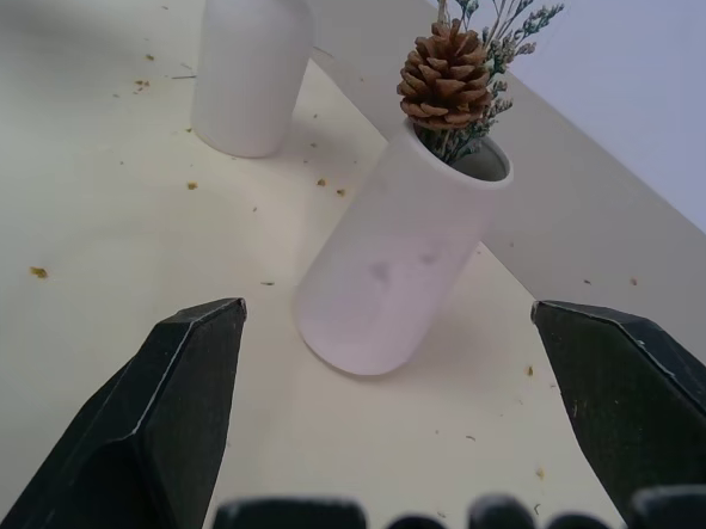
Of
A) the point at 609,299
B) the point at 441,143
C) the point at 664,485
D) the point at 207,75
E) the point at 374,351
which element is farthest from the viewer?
the point at 609,299

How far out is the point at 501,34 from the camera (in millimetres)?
210

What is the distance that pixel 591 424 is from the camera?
3.21 inches

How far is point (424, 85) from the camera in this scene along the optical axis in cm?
18.6

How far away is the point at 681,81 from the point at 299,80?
533mm

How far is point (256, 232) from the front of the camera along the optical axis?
0.328m

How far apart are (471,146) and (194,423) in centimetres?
16.9

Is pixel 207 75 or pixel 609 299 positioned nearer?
pixel 207 75

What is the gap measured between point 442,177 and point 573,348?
4.67 inches

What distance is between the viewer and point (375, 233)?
21.9cm

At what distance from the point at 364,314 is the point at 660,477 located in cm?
17.6

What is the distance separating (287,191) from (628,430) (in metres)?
0.325

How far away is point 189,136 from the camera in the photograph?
0.369 metres

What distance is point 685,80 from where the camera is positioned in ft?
1.947

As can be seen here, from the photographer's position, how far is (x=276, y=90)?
0.336 metres

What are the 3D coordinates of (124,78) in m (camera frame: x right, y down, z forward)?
(-0.187, -0.153, 0.384)

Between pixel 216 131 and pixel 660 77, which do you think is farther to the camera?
pixel 660 77

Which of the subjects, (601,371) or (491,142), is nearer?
(601,371)

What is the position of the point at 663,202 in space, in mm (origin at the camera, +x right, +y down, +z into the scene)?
(428, -86, 640)

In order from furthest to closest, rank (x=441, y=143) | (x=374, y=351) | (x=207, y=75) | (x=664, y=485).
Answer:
1. (x=207, y=75)
2. (x=374, y=351)
3. (x=441, y=143)
4. (x=664, y=485)

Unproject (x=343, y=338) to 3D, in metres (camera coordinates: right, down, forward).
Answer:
(-0.005, 0.039, 0.250)

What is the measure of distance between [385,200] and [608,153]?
0.597 meters

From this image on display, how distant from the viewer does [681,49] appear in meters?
0.588
